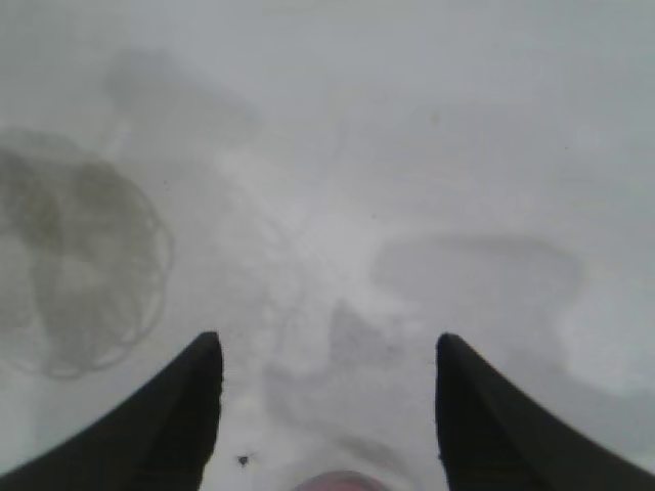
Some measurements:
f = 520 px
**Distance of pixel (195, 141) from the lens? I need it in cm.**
Maybe 27.5cm.

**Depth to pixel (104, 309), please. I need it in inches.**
I'd estimate 10.7in.

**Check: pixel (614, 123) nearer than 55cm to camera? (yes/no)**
yes

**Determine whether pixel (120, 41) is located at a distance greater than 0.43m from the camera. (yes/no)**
no

